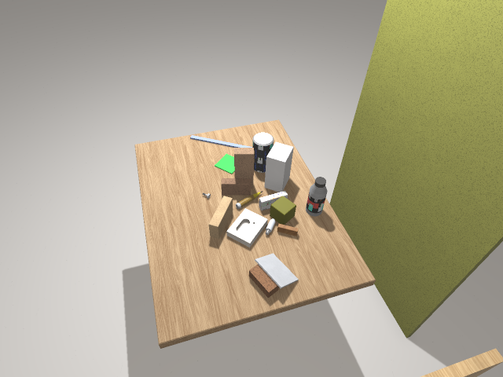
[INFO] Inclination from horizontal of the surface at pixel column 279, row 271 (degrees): 28
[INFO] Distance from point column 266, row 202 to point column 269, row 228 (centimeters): 8
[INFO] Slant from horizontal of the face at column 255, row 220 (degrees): 0
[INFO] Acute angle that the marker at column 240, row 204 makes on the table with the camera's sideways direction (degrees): 39
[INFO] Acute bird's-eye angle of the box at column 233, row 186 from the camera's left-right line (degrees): 0
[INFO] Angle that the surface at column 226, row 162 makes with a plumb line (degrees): 90
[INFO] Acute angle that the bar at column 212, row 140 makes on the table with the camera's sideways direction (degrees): 16
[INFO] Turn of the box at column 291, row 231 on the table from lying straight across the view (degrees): 17
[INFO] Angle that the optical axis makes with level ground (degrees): 47
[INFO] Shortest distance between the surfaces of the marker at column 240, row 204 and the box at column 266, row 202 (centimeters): 3
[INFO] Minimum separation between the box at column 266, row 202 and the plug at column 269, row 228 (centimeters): 5
